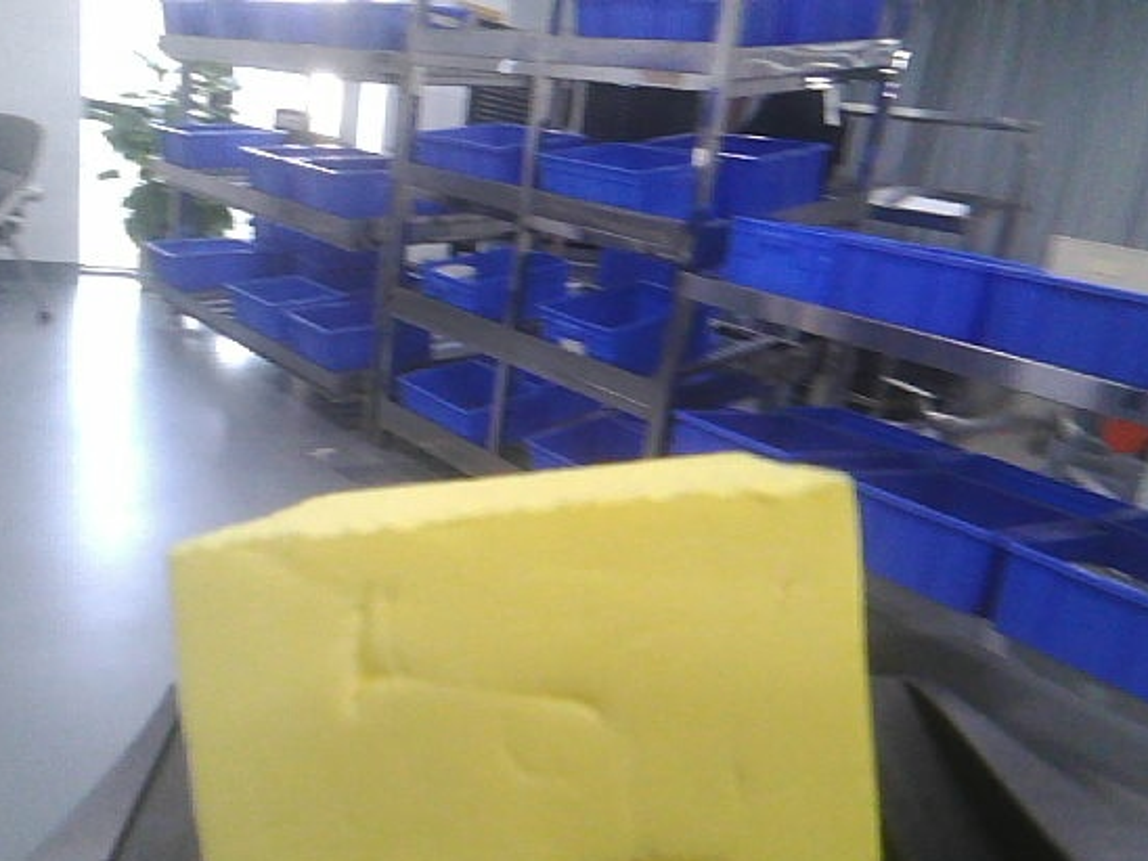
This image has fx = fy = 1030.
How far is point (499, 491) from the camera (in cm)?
7.9
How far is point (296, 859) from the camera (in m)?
0.08
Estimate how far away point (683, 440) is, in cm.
254.3
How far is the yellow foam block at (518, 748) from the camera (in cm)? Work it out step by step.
Actual size ≈ 5.3 cm
Opposite edges: (190, 771), (869, 724)
Size in pixels = sqrt((869 - 190)^2 + (771 - 724)^2) = 681 px
Depth = focal length * actual size / size in pixels = 1030 * 5.3 / 681 = 8.0 cm
